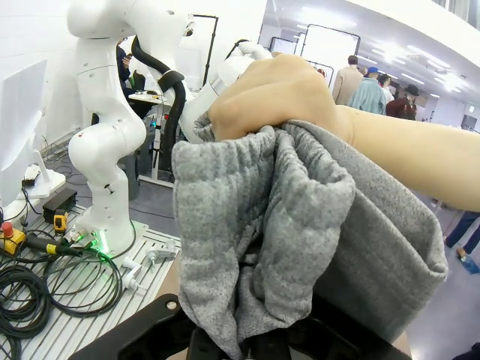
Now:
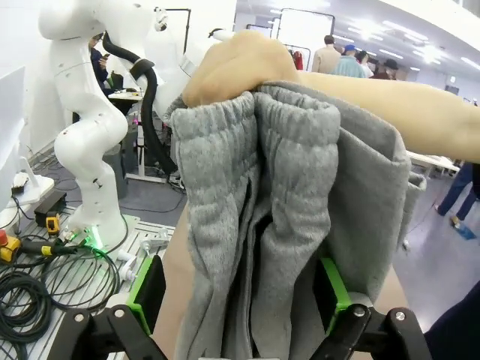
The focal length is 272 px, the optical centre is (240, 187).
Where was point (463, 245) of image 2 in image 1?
[467, 280]
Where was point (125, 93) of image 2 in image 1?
[146, 95]
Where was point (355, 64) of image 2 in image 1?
[377, 87]
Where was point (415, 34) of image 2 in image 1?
[437, 61]
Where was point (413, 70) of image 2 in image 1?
[433, 96]
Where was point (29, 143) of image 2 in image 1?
[45, 133]
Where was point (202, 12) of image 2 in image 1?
[230, 21]
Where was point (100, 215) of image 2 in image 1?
[109, 220]
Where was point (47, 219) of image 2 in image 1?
[55, 216]
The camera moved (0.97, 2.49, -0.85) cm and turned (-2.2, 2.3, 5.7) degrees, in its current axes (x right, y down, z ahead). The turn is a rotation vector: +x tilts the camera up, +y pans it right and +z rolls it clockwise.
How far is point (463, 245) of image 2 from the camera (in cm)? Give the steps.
In image 1: (467, 280)
Lens distortion: too large to triangulate
Depth: about 212.9 cm
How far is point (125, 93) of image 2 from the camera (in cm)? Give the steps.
In image 1: (146, 95)
Lens distortion: too large to triangulate
Depth: about 224.0 cm
